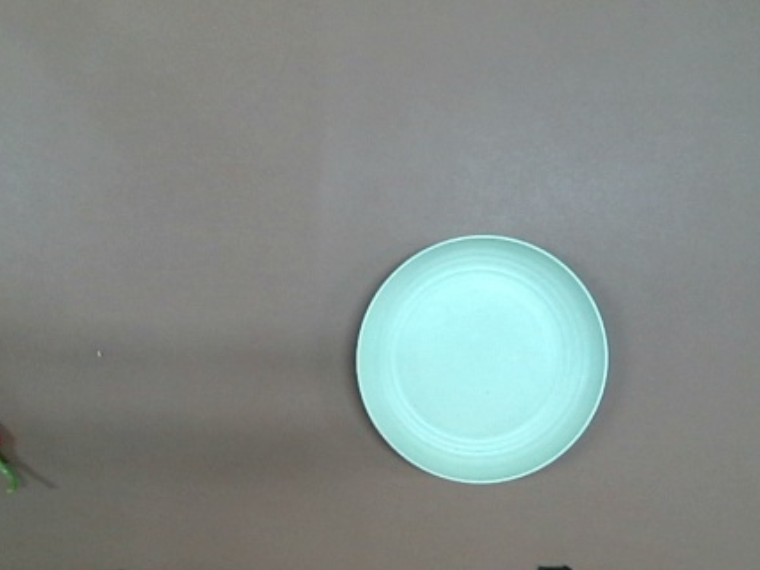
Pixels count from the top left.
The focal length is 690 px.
how wide the green plate is? Roughly is fine. 23 centimetres
What's the distance to the green plate from the camera position? Roughly is fine. 63 centimetres
